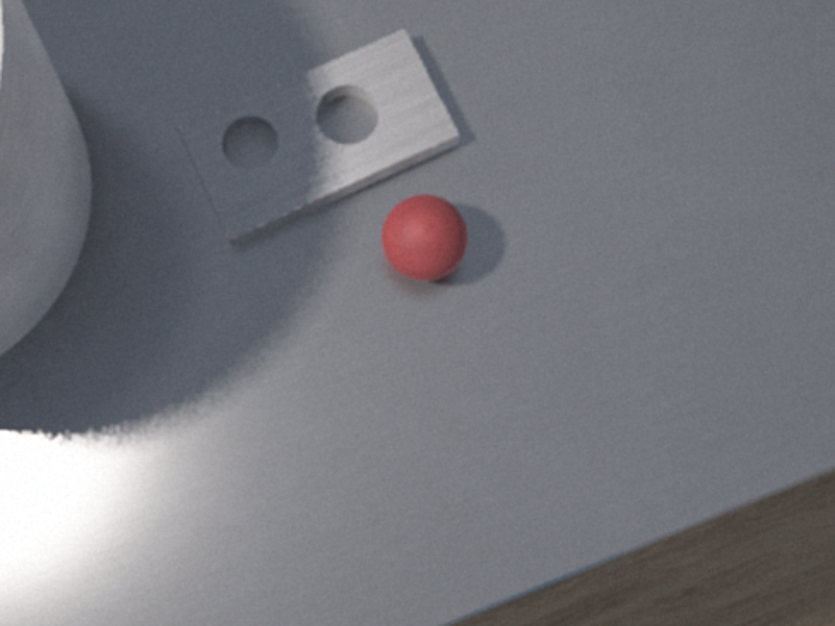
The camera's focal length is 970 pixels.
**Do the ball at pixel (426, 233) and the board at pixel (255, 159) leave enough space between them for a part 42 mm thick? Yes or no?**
no

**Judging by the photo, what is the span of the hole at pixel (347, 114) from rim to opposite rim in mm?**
30 mm

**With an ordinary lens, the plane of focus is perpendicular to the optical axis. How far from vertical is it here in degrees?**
80°

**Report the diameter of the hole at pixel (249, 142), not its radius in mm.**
27 mm

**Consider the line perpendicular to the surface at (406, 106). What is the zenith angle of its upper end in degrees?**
0°

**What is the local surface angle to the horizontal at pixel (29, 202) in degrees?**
83°

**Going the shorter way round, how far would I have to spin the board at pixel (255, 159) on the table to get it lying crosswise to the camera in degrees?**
26°

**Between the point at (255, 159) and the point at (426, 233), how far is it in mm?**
100 mm

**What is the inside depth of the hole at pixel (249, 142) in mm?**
10 mm

